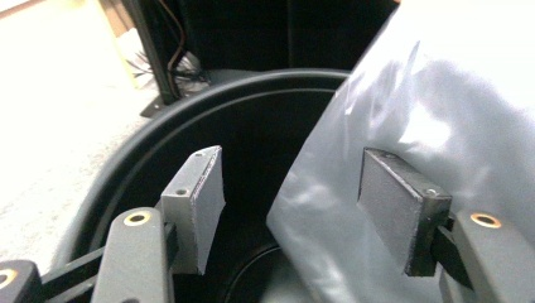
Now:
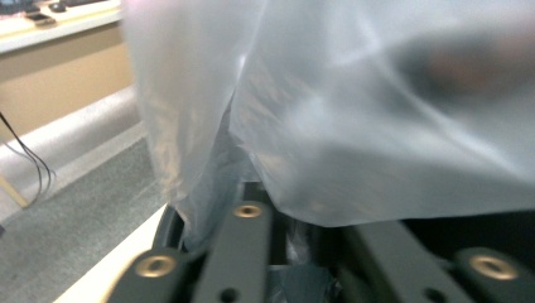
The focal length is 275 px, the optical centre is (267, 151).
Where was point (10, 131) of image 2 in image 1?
out of view
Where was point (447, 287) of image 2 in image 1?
on the gripper
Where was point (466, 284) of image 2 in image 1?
on the gripper
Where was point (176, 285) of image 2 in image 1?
on the gripper
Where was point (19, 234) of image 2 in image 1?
out of view
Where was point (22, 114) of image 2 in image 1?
out of view
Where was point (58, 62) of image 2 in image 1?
out of view
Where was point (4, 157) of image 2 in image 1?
out of view
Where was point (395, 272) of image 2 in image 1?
on the gripper
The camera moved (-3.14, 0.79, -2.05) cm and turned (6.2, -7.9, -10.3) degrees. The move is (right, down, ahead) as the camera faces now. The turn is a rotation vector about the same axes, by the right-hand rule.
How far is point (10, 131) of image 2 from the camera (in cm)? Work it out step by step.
Match in image 1: out of view, so can't triangulate
Estimated depth ~ 119.1 cm
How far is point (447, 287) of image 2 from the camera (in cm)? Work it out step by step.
Match in image 1: it moves with the camera, so can't triangulate
Estimated depth ~ 4.9 cm
